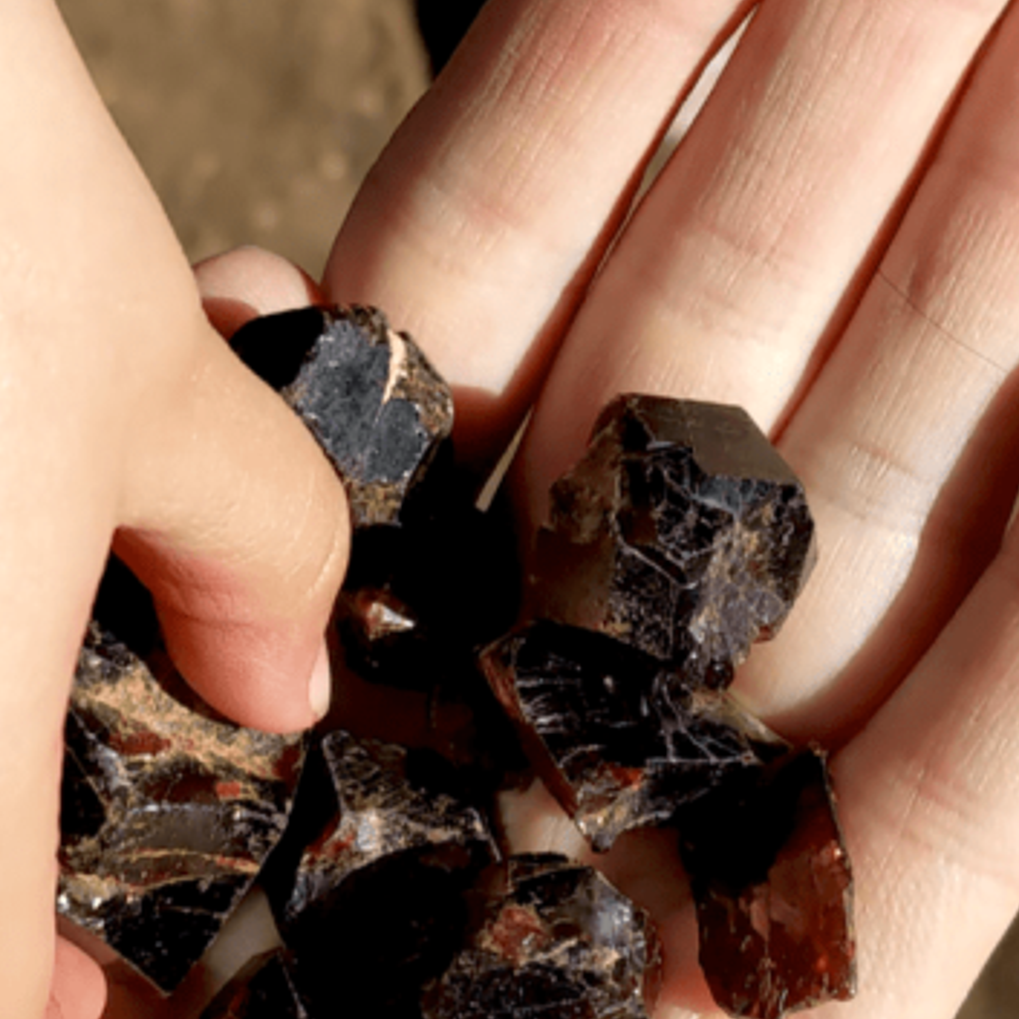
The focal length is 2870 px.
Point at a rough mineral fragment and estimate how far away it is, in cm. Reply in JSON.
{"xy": [160, 812], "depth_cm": 24.9}
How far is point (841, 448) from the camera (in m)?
0.27
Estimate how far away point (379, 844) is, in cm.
25.7
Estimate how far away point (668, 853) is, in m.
0.27
